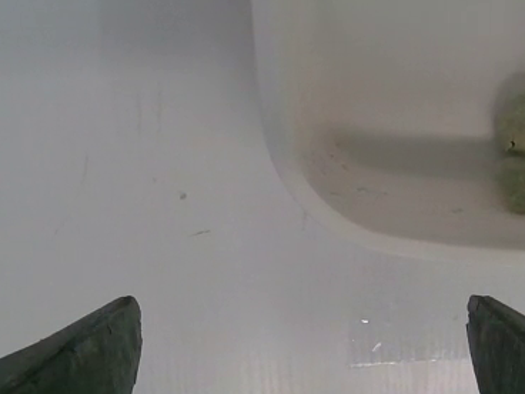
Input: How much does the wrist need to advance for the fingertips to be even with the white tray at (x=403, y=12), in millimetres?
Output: Approx. 189 millimetres.
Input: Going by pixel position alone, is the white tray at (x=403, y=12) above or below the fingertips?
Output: In the photo, the white tray at (x=403, y=12) is above the fingertips.
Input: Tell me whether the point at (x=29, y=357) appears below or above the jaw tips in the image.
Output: In the image, the point at (x=29, y=357) is below the jaw tips.
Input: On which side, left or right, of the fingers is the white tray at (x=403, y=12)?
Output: Right for the white tray at (x=403, y=12).
